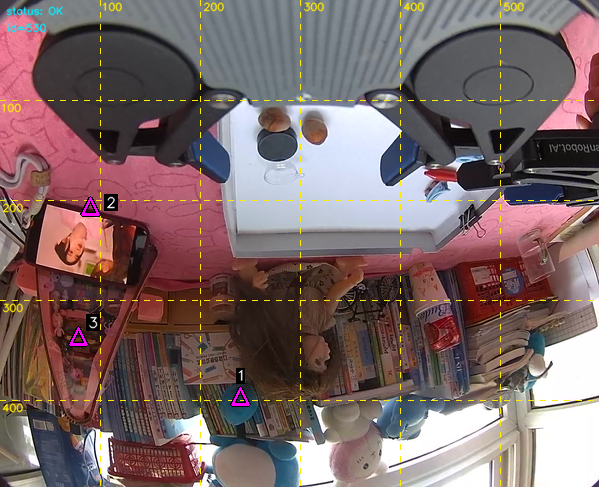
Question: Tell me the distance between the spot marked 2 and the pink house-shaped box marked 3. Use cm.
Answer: 15.9

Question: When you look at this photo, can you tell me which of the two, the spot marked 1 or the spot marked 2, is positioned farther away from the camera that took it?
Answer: spot marked 1

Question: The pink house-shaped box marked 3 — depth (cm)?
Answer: 24.7

